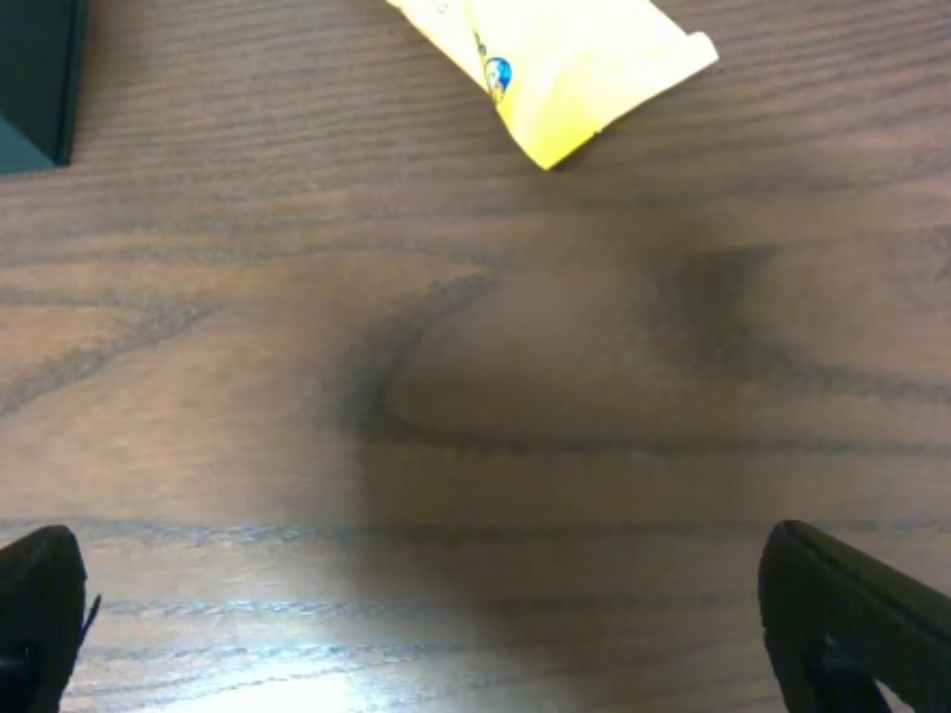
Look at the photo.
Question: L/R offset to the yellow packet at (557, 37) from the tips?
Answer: 3.9 centimetres right

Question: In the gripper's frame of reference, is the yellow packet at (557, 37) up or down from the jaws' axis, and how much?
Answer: 6.4 centimetres up

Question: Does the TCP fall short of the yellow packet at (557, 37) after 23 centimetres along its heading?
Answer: no

